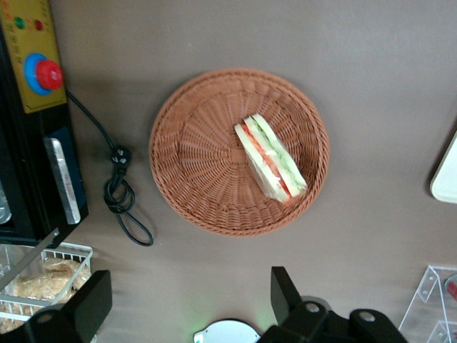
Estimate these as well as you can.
the round reddish-brown wicker basket at 193,158 breadth:
0.289 m.
3D distance between the sandwich at 271,158 and the round reddish-brown wicker basket at 193,158:
0.153 m.
depth to the round reddish-brown wicker basket at 193,158:
0.497 m.
estimated depth of the sandwich at 271,158:
0.410 m.
